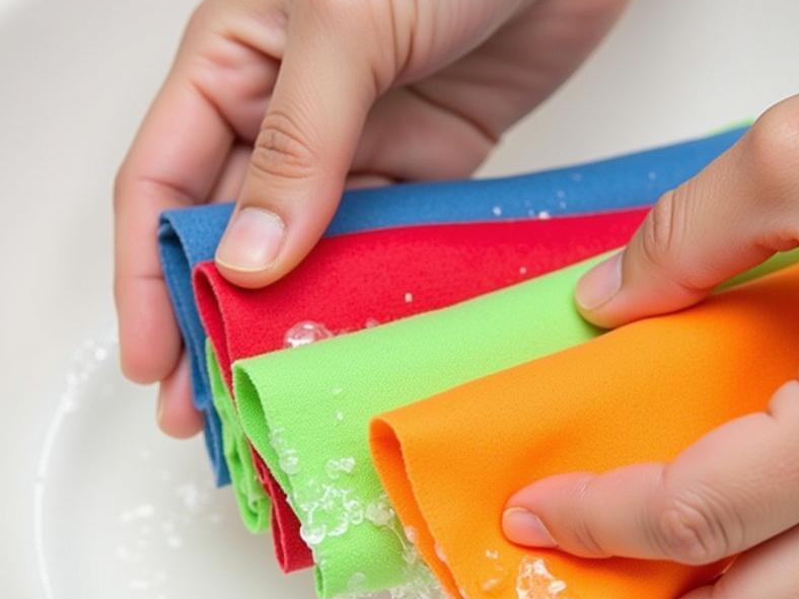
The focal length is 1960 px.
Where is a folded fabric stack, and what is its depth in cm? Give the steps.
Pixel: (470, 393)
Edges: (201, 408), (797, 362)
Size in the image = sqrt((797 - 201)^2 + (408 - 362)^2) = 598 px
True size: about 12.8 cm
Depth = focal length * true size / size in the image = 1960 * 12.8 / 598 = 42.0 cm
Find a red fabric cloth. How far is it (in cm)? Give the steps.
Pixel: (387, 295)
Edges: (222, 370), (643, 208)
Size in the image = sqrt((643 - 222)^2 + (370 - 208)^2) = 451 px
True size: about 10.5 cm
Depth = focal length * true size / size in the image = 1960 * 10.5 / 451 = 45.6 cm
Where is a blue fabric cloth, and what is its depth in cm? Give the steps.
Pixel: (429, 209)
Edges: (171, 300), (744, 130)
Size in the image = sqrt((744 - 171)^2 + (300 - 130)^2) = 598 px
True size: about 14.7 cm
Depth = focal length * true size / size in the image = 1960 * 14.7 / 598 = 48.2 cm
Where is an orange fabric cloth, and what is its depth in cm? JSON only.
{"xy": [573, 436], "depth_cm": 40.7}
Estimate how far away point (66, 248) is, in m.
0.58
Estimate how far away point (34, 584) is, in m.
0.54
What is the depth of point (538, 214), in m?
0.49
